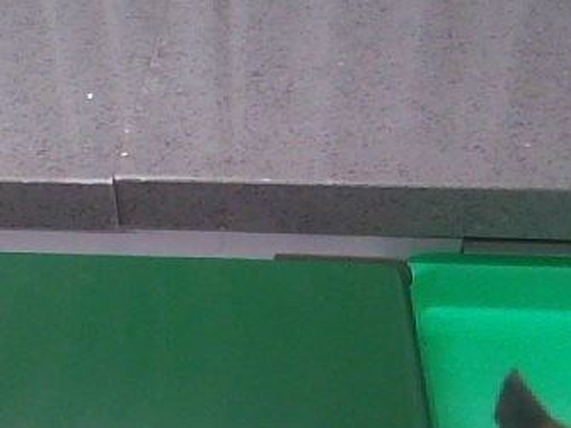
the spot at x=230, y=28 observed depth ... 71.2 centimetres
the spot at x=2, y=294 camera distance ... 46.5 centimetres
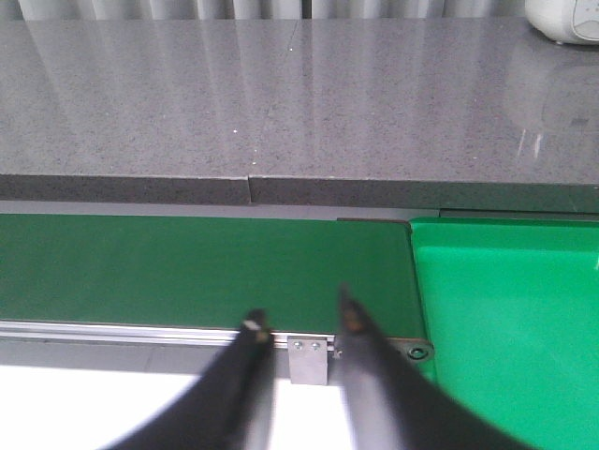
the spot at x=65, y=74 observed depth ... 80.4 centimetres
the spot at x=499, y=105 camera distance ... 65.2 centimetres
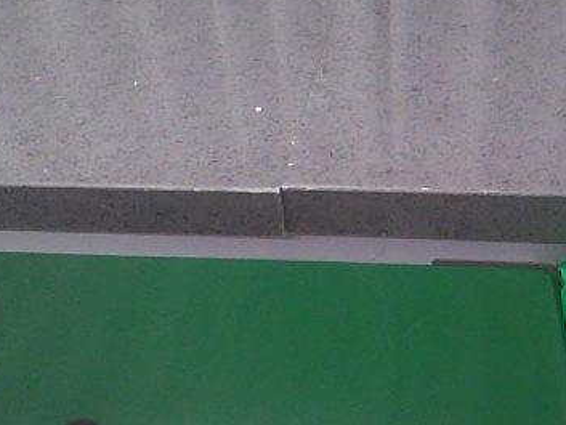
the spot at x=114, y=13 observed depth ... 81.3 centimetres
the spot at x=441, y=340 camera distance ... 43.4 centimetres
